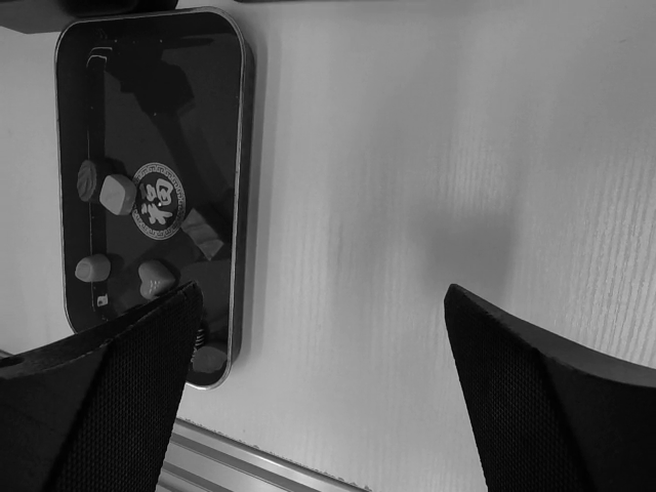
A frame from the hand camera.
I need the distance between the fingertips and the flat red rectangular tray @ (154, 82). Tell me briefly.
0.215 m, roughly.
